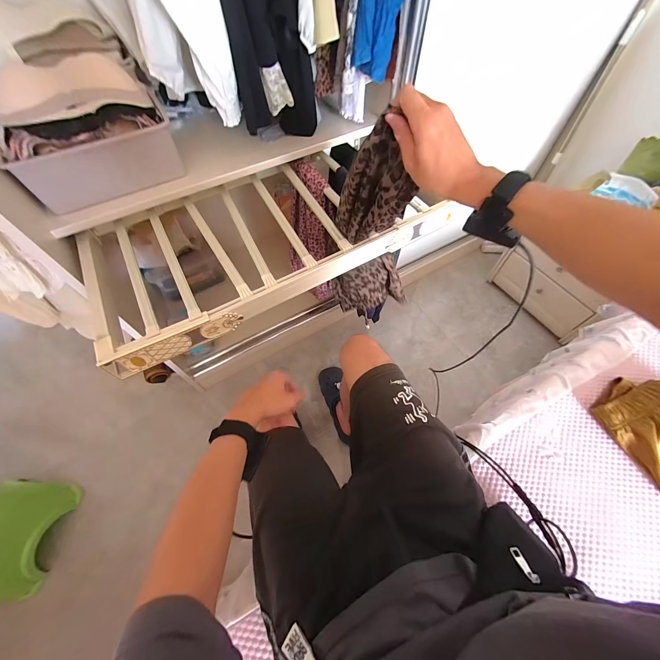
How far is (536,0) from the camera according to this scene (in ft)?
2.744

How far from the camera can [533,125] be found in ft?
3.669

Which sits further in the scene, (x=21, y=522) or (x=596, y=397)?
(x=21, y=522)

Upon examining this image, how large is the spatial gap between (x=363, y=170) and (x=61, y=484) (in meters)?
1.299

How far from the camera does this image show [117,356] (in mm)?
485

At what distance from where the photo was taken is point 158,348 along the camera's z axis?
51.0 cm

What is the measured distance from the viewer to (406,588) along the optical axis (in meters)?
0.366

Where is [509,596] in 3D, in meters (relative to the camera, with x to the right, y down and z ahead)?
(0.199, 0.296, 0.317)

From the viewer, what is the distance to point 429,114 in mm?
319

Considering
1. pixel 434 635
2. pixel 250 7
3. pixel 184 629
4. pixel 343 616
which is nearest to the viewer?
pixel 184 629

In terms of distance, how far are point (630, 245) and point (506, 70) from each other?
118.3 centimetres

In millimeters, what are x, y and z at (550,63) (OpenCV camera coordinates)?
(742, -894, 959)

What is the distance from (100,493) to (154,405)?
0.335m

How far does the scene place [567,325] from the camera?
125.0 cm

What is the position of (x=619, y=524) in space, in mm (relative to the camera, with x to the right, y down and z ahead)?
(516, 348, 510)

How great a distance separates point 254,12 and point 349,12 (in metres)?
0.198

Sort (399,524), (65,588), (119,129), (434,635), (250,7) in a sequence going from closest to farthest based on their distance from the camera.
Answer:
(434,635), (399,524), (250,7), (119,129), (65,588)

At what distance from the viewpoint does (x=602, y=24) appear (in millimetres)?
857

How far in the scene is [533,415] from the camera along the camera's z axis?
61.9 cm

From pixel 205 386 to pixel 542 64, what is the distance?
1652 millimetres

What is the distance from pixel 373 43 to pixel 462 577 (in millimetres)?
951

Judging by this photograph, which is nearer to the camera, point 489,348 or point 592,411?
point 592,411
